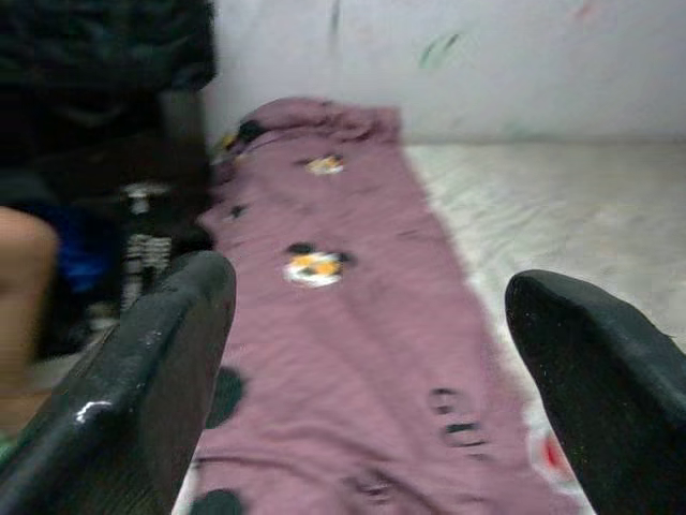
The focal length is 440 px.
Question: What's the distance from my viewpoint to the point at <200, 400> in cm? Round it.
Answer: Around 8 centimetres.

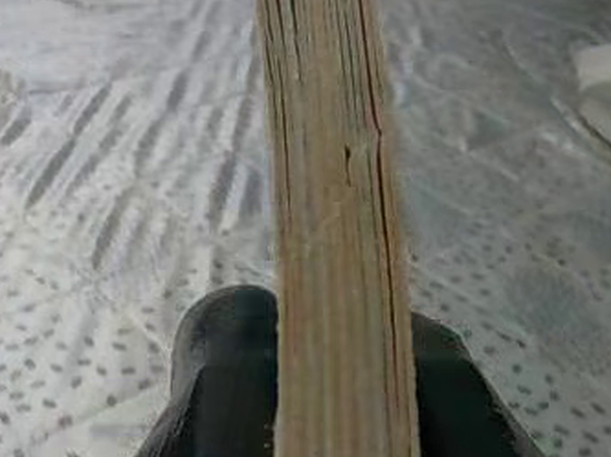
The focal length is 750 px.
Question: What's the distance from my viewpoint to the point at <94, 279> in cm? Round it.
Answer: Around 49 centimetres.

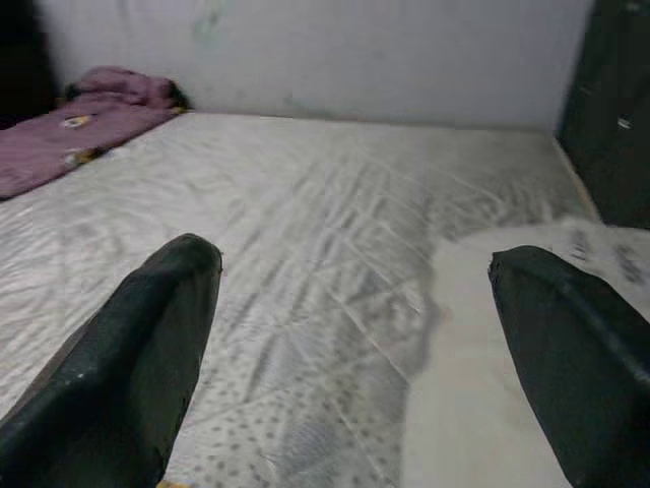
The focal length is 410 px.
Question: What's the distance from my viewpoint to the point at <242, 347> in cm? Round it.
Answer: Around 58 centimetres.

